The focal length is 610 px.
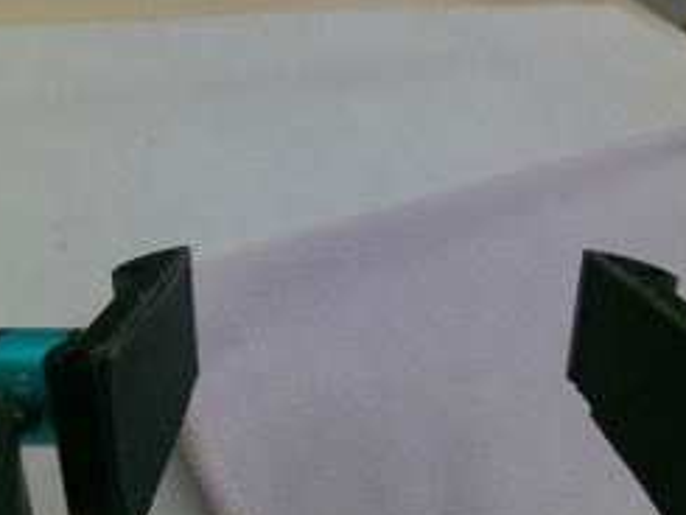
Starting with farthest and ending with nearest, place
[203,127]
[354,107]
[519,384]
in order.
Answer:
1. [354,107]
2. [203,127]
3. [519,384]

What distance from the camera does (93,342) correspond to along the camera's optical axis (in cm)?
6.9

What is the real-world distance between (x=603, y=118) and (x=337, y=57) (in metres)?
0.156

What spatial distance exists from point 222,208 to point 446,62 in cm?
18.7

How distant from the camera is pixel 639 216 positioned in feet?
0.942

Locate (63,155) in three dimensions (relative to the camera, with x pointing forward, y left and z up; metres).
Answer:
(0.215, 0.101, 0.037)

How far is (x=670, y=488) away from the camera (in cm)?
7.7

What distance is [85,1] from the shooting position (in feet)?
0.973

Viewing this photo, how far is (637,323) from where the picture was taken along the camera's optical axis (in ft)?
0.285

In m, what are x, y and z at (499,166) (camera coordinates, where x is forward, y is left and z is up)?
(0.285, -0.073, 0.042)

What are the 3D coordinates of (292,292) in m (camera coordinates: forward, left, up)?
(0.199, 0.017, -0.011)

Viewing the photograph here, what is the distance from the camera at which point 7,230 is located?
185 millimetres

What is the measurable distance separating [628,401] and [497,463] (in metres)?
0.096

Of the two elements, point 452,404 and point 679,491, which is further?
point 452,404

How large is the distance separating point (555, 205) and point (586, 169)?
44mm

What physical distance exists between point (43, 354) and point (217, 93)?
21.6 centimetres

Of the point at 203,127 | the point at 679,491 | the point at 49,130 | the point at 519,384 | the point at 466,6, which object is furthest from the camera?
the point at 466,6

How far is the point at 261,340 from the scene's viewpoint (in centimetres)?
18.3

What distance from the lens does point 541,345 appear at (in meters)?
0.212

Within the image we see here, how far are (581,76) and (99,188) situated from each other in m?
0.304

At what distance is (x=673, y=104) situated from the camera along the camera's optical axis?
39.1 centimetres

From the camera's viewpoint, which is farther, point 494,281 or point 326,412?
point 494,281
